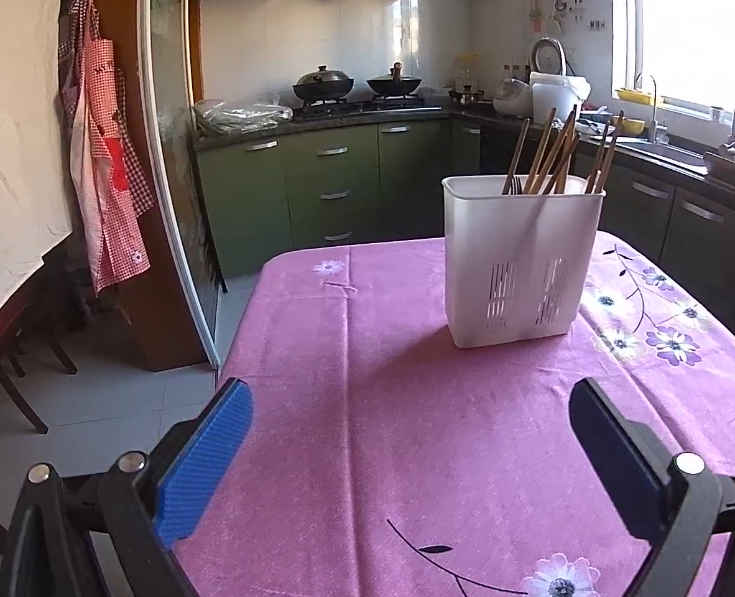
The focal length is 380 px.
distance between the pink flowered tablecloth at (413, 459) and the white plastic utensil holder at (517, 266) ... 18.5cm
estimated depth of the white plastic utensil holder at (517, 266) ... 31.6cm
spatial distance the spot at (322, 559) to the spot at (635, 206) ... 111.6cm
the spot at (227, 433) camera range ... 10.1cm
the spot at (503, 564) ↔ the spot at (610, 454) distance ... 17.0cm
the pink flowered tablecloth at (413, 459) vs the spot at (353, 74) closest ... the pink flowered tablecloth at (413, 459)
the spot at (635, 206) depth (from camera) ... 86.9cm
